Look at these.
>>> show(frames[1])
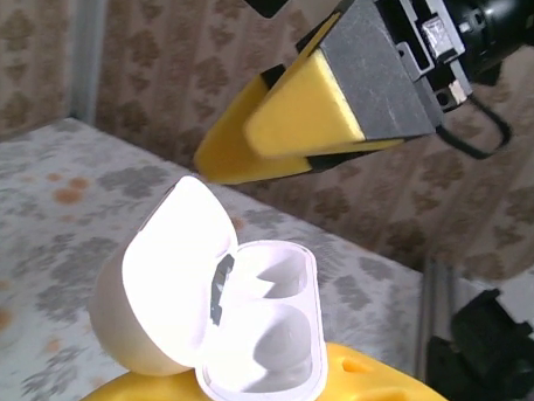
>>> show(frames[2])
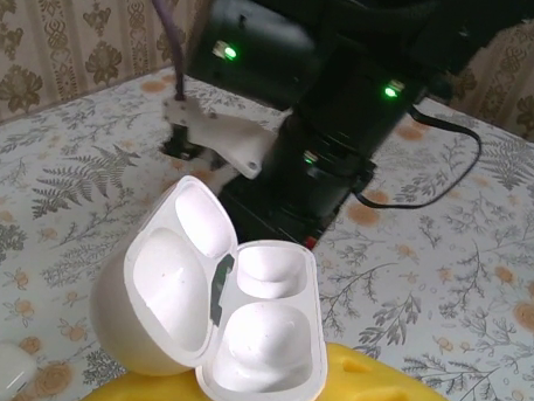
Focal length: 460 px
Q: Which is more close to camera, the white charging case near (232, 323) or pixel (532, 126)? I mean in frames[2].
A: white charging case near (232, 323)
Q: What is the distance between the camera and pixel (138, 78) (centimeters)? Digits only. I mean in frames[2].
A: 75
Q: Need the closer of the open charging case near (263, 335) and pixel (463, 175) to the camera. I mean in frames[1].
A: open charging case near (263, 335)
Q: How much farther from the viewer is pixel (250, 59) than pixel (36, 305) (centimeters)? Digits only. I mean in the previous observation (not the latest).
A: 29
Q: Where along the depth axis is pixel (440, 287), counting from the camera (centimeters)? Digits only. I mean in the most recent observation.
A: 47
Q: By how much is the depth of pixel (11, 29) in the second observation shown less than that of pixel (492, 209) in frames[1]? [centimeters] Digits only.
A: 14
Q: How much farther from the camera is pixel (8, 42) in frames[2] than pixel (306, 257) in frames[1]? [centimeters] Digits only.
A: 50
